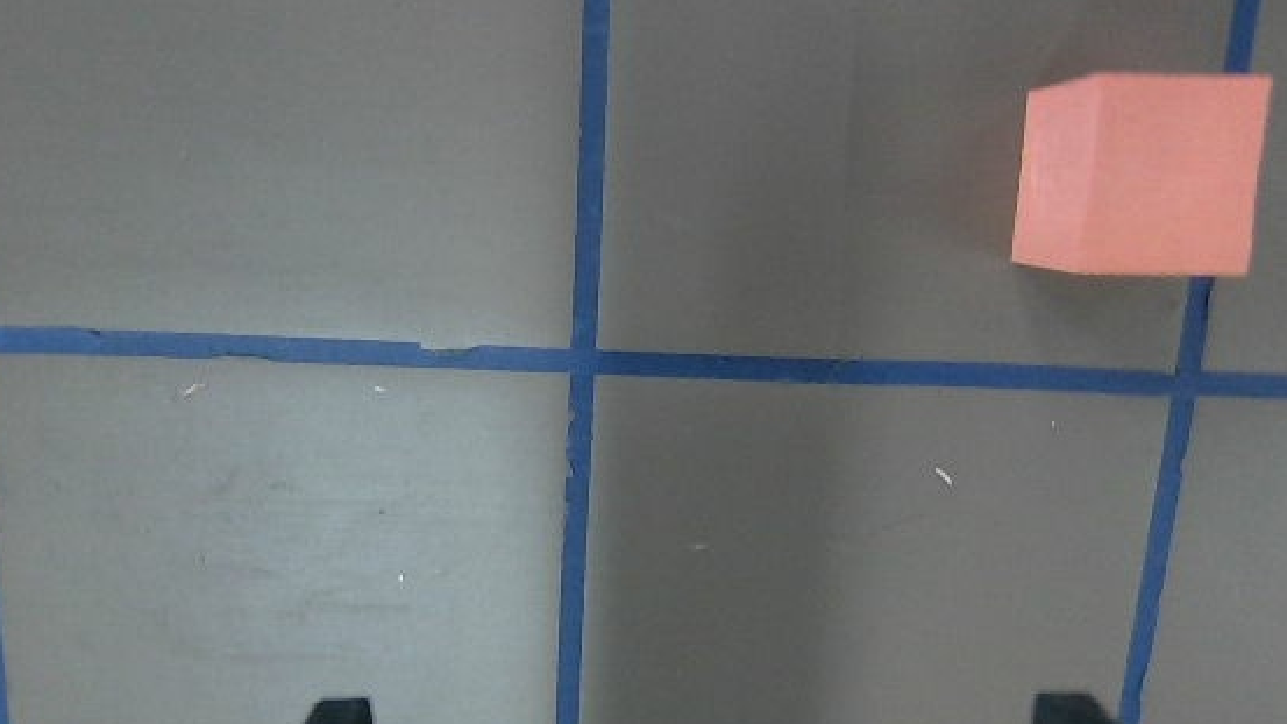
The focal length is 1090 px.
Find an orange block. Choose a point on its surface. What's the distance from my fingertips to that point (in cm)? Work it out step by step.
Where the fingertips would meet: pixel (700, 719), depth ≈ 15.9 cm
Orange block: pixel (1139, 161), depth ≈ 35.5 cm
Ahead = object depth - fingertip depth = 35.5 - 15.9 = 19.6 cm
Right of the fingertips ≈ 15.7 cm
Down from the fingertips ≈ -13.4 cm
Distance = √(ahead² + right² + down²) = √(19.6² + 15.7² + (-13.4)²) = 28.5 cm
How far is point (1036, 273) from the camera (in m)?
0.42
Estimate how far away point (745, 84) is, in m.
0.40
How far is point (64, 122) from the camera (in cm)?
40.2
